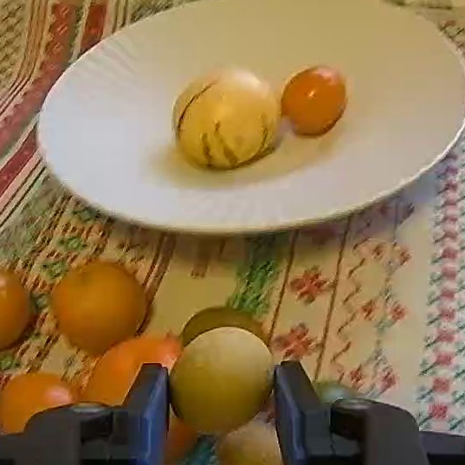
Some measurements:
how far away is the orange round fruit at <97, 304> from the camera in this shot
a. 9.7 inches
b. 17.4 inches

a

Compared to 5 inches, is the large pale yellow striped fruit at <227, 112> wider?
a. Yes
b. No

b

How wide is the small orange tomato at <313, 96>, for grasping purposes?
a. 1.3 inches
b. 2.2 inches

a

